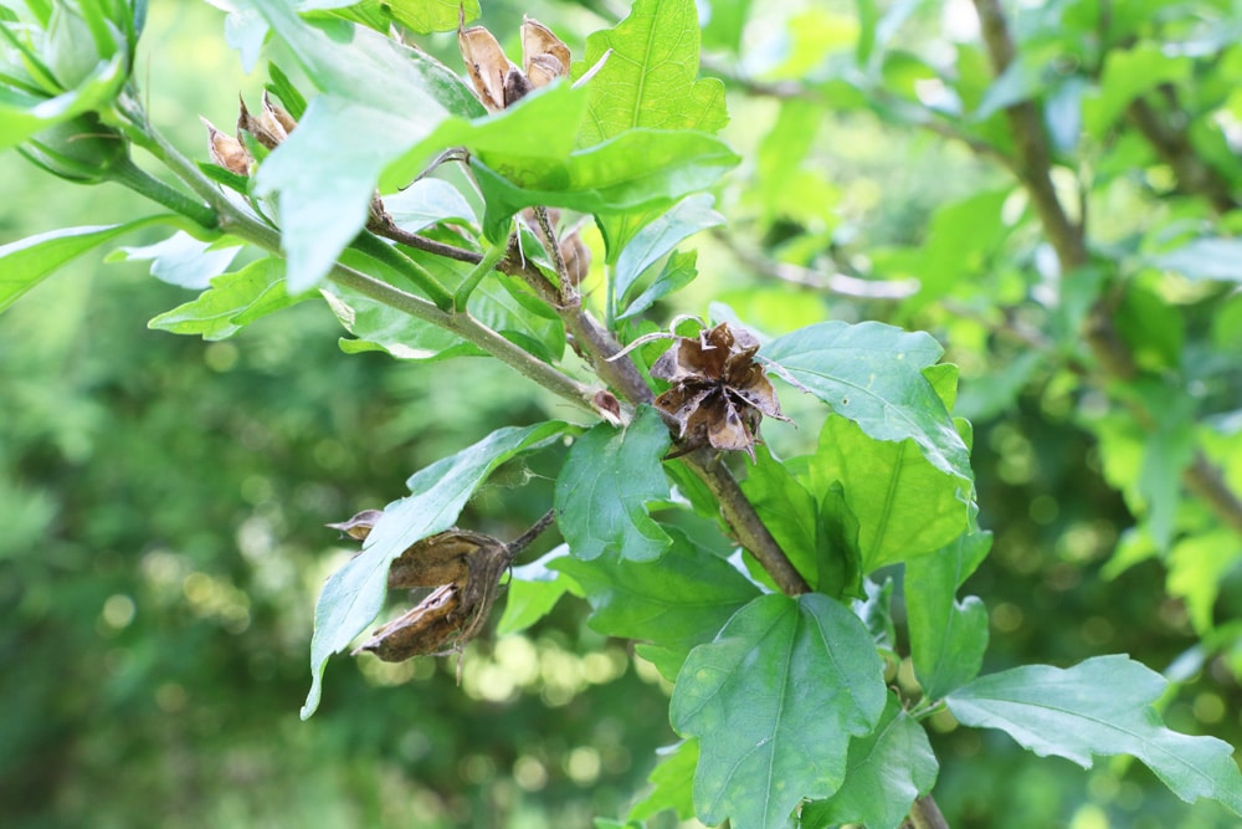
<question>Do you know how wide the dried flower husk near (716, 389) is? Answer in cm. Digits only.</question>
<answer>2.3</answer>
<question>What's the biggest dimension of the green leaf near (404, 531)? Answer in cm. Digits only.</question>
<answer>6.5</answer>
<question>Along the viewing direction, how far away is the sunlit leaf near (615, 490)? Answer in cm. Digits only.</question>
<answer>28.2</answer>
<question>Range to the dried flower husk near (716, 389)? Answer in cm. Digits only.</question>
<answer>28.4</answer>
